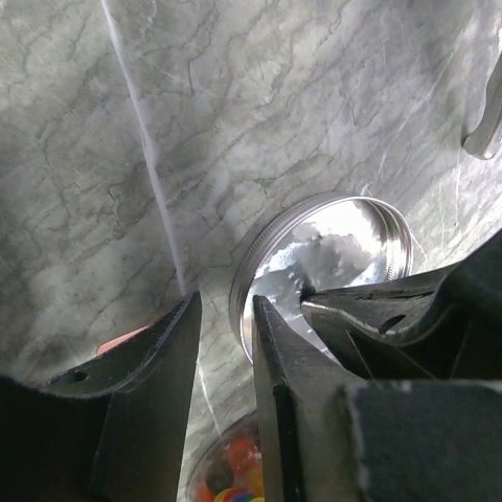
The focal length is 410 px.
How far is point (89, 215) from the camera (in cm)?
12.1
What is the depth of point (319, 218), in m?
0.16
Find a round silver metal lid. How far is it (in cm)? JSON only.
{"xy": [335, 241], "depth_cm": 17.1}
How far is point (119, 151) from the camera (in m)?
0.12
